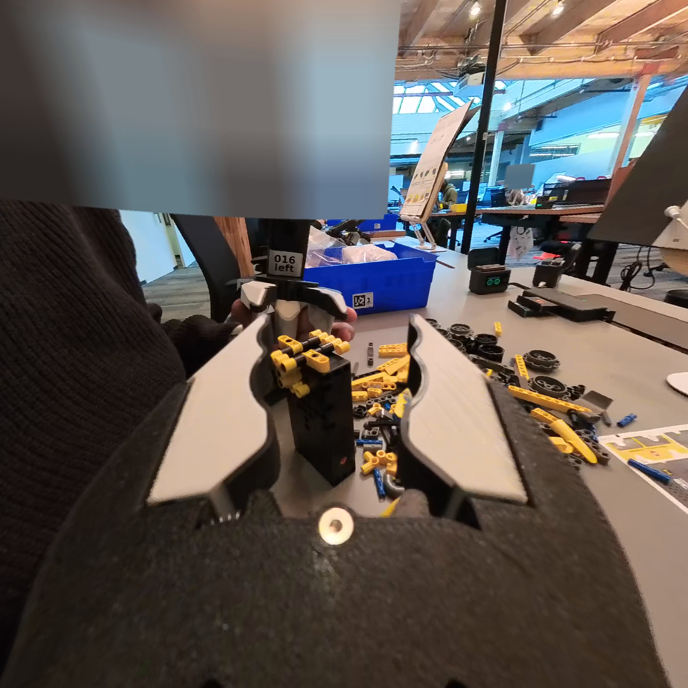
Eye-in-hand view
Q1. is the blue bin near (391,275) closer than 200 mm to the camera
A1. No.

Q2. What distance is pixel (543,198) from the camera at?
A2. About 2194 mm.

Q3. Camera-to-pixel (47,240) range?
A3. About 176 mm.

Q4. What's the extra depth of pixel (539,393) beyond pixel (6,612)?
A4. About 160 mm.

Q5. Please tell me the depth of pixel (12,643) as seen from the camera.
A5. About 139 mm.

